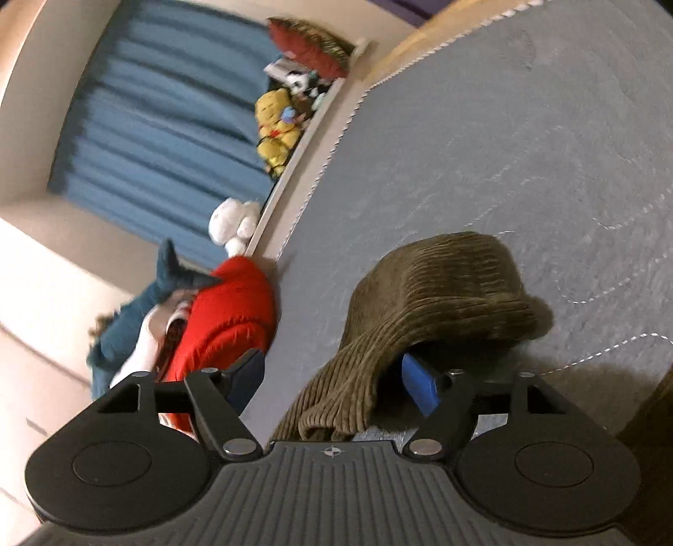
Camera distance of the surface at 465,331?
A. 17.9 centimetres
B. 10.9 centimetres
A.
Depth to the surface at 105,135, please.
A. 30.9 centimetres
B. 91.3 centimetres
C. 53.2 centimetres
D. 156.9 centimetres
D.
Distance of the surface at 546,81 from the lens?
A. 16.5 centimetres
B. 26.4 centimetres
B.
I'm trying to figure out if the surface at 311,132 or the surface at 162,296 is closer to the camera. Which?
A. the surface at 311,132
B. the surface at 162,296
B.
